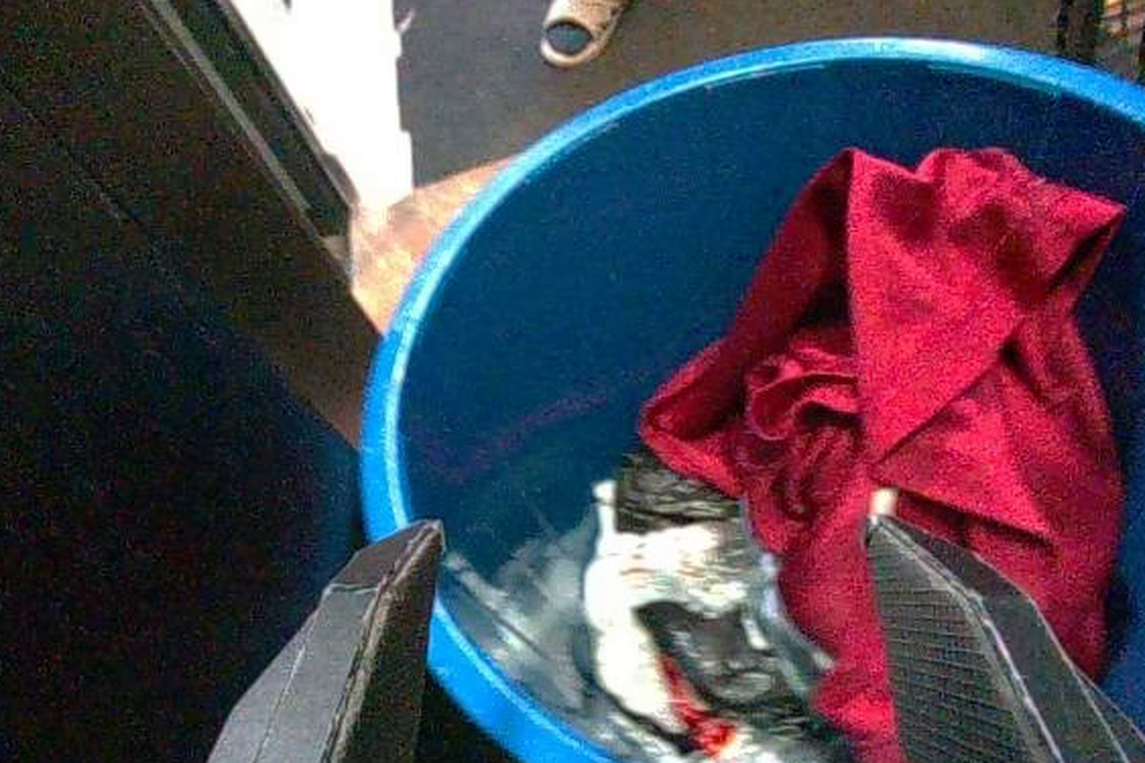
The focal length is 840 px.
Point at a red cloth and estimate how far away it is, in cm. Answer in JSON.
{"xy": [904, 355], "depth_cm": 30.2}
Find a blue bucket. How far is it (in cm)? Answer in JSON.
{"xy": [607, 255], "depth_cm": 39.4}
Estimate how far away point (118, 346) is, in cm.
20.1
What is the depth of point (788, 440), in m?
0.33
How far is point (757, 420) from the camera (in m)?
0.32
